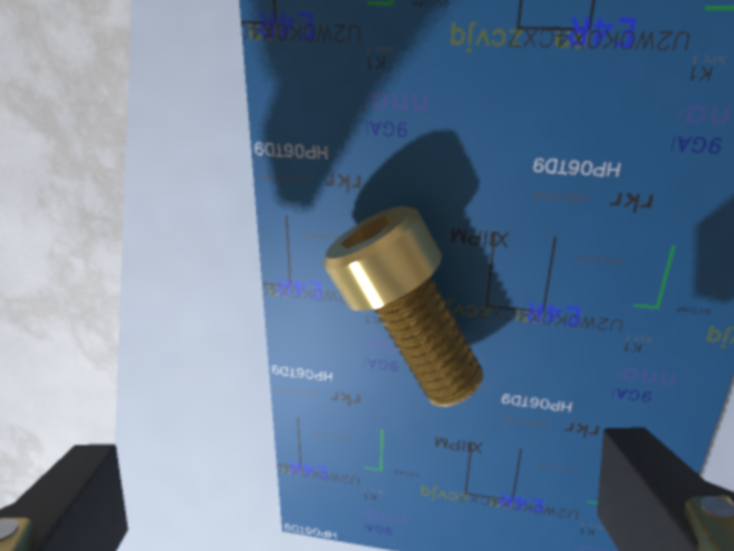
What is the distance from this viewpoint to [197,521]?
0.752 feet

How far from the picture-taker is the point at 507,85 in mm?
122

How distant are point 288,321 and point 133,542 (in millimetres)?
148

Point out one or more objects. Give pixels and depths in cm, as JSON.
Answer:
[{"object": "book", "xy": [545, 209], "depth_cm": 13.3}, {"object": "bolt", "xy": [413, 314], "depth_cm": 13.0}]

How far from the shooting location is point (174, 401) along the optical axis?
0.662 feet

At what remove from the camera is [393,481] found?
0.18m

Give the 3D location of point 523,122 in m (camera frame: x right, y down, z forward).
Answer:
(0.034, -0.034, 0.125)

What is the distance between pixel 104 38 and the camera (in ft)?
0.48

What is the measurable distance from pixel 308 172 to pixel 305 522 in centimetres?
12.3

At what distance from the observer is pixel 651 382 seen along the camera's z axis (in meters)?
0.15

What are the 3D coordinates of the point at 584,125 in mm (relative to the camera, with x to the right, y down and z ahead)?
(47, -32, 123)

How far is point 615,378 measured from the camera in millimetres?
150

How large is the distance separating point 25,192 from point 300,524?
139 millimetres

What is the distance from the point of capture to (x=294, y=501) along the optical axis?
0.636ft
